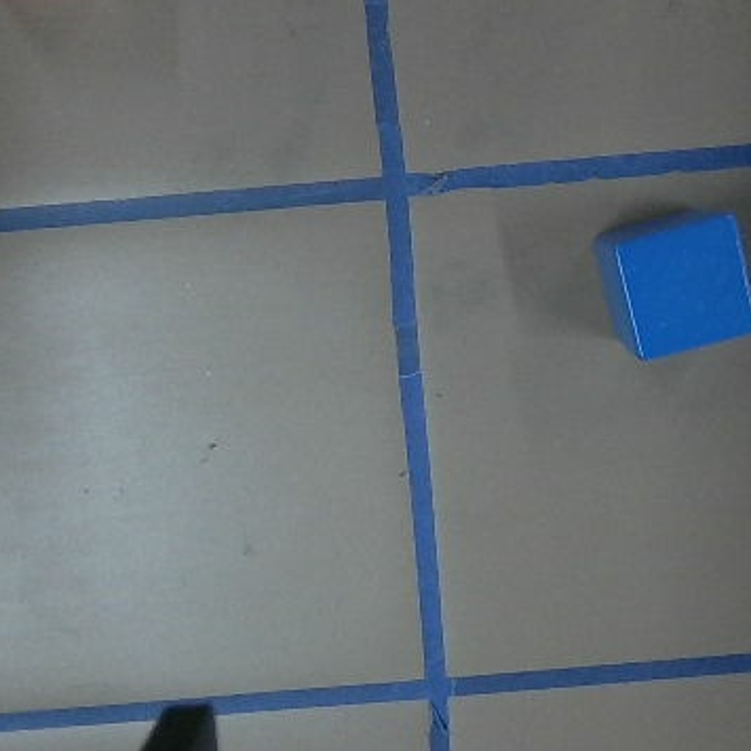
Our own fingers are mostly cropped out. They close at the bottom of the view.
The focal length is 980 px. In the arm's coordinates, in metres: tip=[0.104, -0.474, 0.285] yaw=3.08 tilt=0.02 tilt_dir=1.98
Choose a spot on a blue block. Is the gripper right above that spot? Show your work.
Blue block: pixel (674, 273)
Where the gripper would land: (460, 414)
Error right in the image ≈ 0.084 m
Error up in the image ≈ 0.064 m
Image right, in the arm's axes = (cos(yaw), sin(yaw)) = (cos(3.08), sin(3.08)) = (-0.998, 0.062)
Image up, in the arm's axes = (-sin(yaw), cos(yaw)) = (-0.062, -0.998)
Move = error right × image right + error up × image up = 0.084 × (-0.998, 0.062) + 0.064 × (-0.062, -0.998) = (-0.088, -0.059) m
New position = tip + move = (0.104, -0.474) + (-0.088, -0.059) = (0.016, -0.533) m
Distance to move = √((-0.088)² + (-0.059)²) = 0.106 m
Lined up (within 0.02 m)? 0.106 ≥ 0.02, so no
